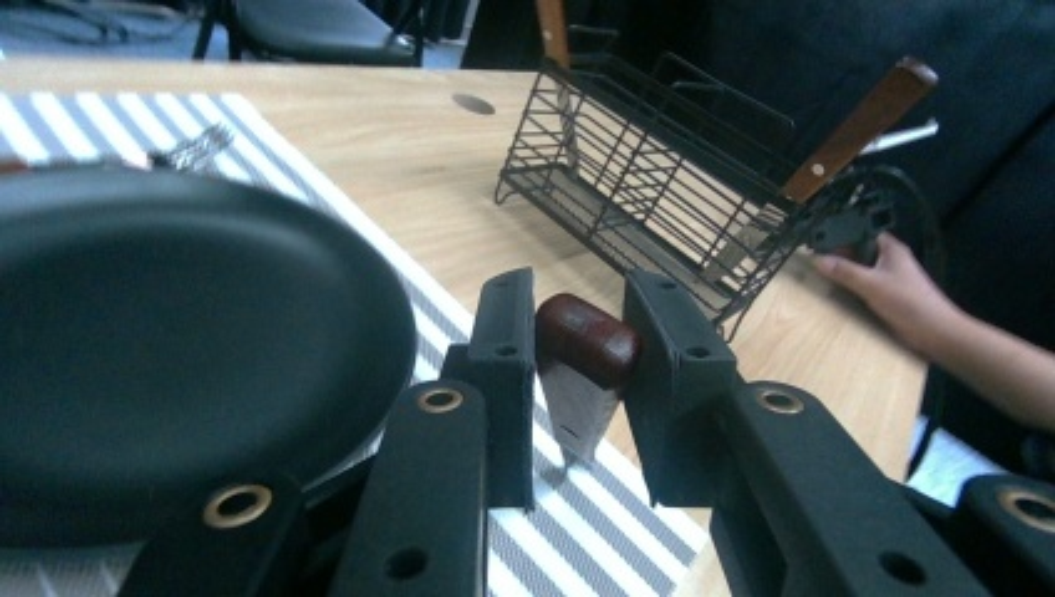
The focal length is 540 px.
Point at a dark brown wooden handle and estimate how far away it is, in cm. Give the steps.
Pixel: (909, 80)
Opposite edges: (793, 197), (925, 65)
Size in the image = sqrt((925 - 793)**2 + (197 - 65)**2) = 187 px
Actual size ~ 8.1 cm
Distance from the camera = focal length * actual size / size in the image = 540 * 8.1 / 187 = 23.4 cm
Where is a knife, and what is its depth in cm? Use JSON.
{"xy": [588, 344], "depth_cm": 9.3}
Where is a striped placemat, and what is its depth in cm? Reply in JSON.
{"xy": [595, 546], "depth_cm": 24.3}
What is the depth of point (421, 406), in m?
0.069
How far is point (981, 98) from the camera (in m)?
1.067
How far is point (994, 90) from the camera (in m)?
1.051
